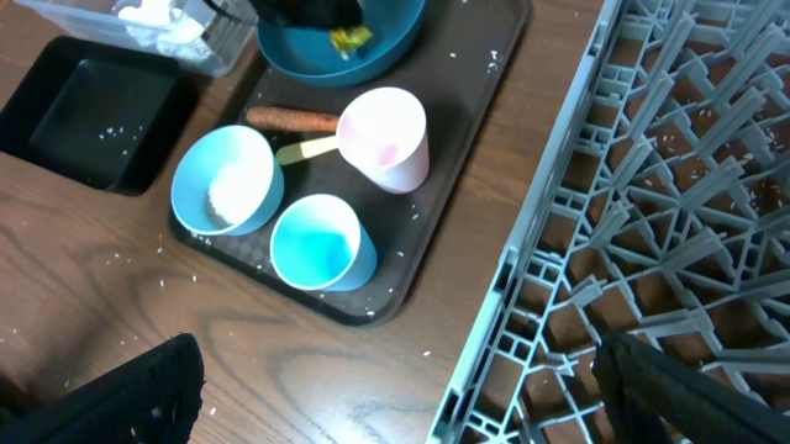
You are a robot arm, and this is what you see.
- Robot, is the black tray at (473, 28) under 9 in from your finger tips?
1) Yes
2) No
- 2
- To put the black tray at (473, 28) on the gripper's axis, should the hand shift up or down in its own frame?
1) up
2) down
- 1
